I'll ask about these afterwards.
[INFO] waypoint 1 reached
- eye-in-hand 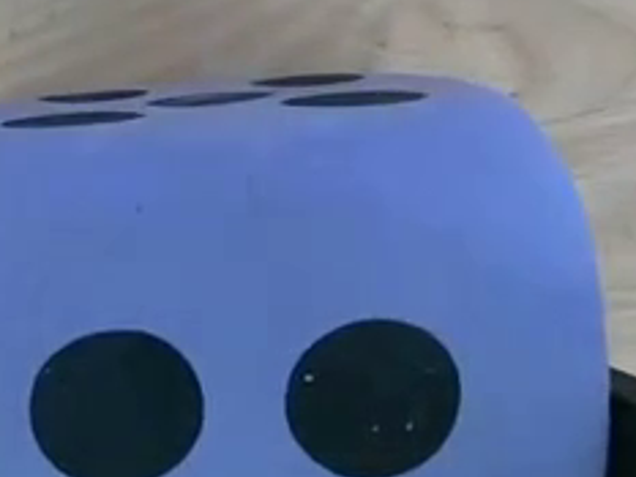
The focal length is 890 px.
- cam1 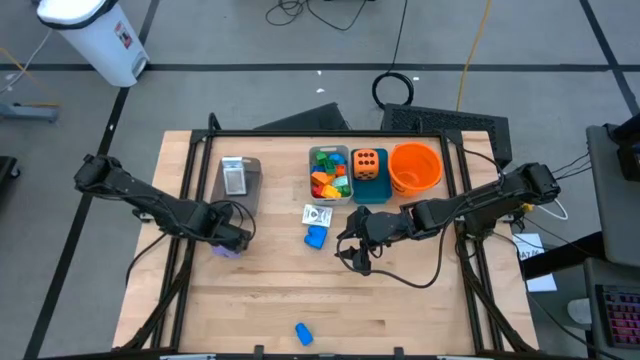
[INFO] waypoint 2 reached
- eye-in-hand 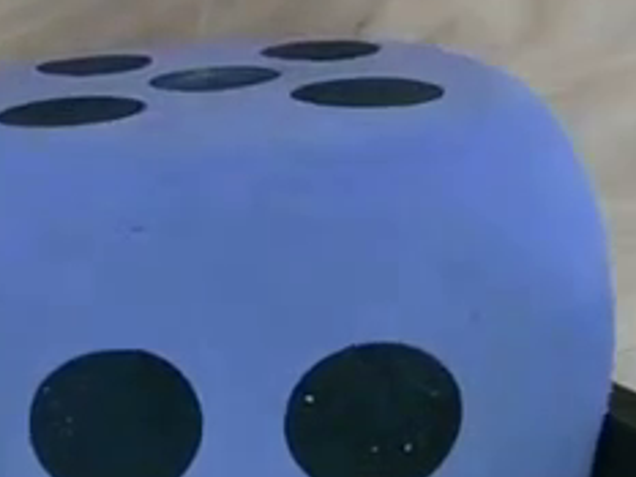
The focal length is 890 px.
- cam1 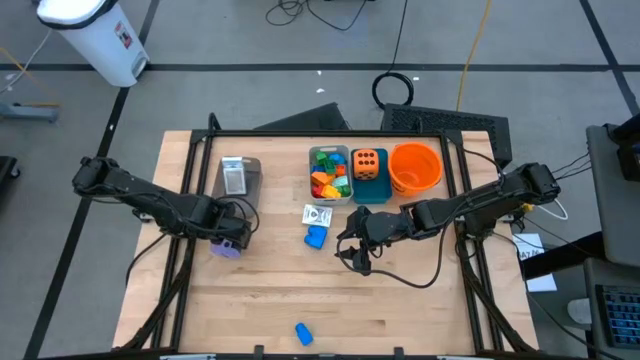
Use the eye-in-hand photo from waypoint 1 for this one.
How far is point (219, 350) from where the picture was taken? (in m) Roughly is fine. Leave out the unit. 0.08
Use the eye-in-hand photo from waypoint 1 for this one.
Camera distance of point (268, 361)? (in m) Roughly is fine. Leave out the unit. 0.08
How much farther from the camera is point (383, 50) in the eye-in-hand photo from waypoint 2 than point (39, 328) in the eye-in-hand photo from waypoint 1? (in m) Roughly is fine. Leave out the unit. 0.04
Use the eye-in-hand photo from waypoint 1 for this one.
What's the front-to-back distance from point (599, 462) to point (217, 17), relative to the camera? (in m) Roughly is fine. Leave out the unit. 0.05
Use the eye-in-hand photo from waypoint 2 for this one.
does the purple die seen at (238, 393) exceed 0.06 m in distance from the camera yes
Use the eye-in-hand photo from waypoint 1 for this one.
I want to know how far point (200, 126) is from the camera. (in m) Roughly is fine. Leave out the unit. 0.08
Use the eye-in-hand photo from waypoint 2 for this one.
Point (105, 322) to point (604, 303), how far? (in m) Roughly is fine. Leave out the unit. 0.05
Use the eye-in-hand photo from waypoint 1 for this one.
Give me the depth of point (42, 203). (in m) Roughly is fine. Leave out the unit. 0.08
